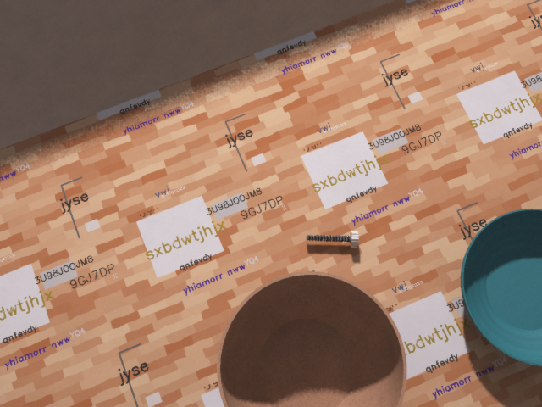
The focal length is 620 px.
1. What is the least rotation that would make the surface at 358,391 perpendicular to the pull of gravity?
45 deg
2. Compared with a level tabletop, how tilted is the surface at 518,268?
0 deg
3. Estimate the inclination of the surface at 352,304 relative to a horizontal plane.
68 deg
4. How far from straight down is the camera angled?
15 deg
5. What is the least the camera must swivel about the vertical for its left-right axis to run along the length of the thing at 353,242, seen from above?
2 deg
